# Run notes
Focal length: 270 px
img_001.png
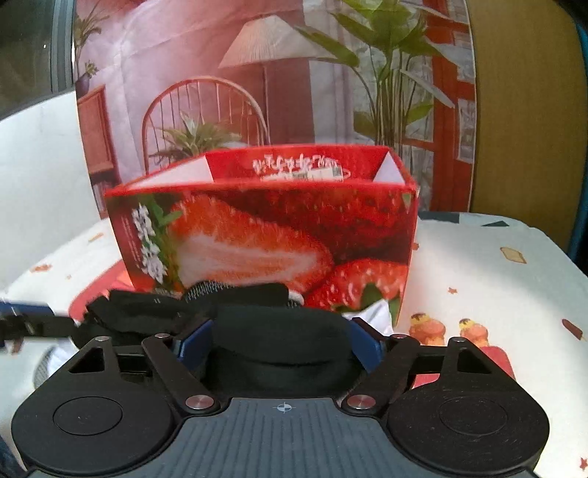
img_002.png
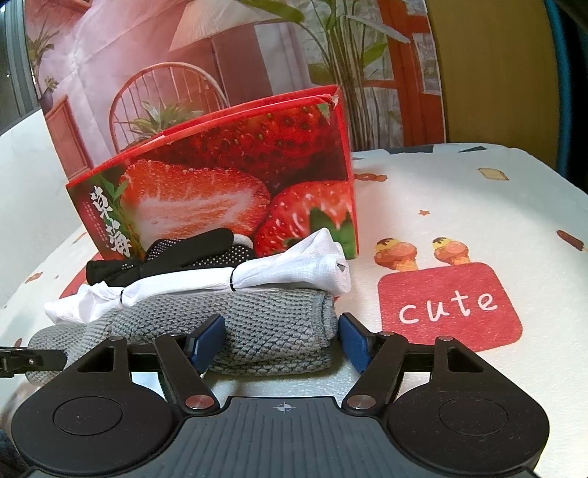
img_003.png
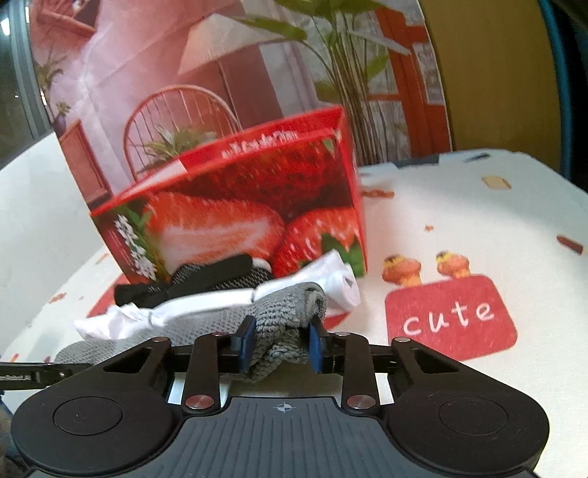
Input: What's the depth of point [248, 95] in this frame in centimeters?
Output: Approximately 58.9 centimeters.
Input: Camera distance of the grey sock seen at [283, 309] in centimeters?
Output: Approximately 13.7 centimeters.
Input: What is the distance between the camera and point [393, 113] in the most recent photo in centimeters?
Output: Approximately 53.9 centimeters.
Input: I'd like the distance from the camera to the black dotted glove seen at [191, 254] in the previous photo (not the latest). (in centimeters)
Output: Approximately 22.6 centimeters.
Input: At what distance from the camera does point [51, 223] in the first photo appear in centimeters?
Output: Approximately 90.9 centimeters.
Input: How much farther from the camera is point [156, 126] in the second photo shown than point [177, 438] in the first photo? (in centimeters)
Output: 60.8 centimeters.
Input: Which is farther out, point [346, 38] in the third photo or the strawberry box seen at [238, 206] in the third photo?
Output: Point [346, 38] in the third photo.
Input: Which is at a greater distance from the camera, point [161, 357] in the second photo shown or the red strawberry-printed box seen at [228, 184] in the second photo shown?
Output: The red strawberry-printed box seen at [228, 184] in the second photo shown.
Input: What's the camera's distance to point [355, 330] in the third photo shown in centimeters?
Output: Approximately 19.6 centimeters.
